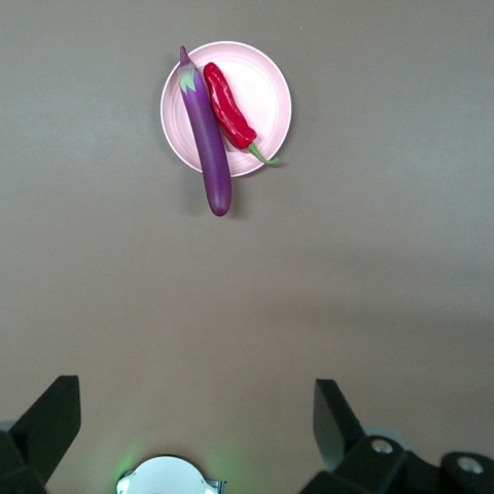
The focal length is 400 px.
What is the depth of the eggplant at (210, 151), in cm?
58.9
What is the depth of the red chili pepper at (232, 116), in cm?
60.2
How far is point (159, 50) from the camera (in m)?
0.614
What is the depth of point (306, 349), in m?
0.693
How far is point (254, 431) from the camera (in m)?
0.723
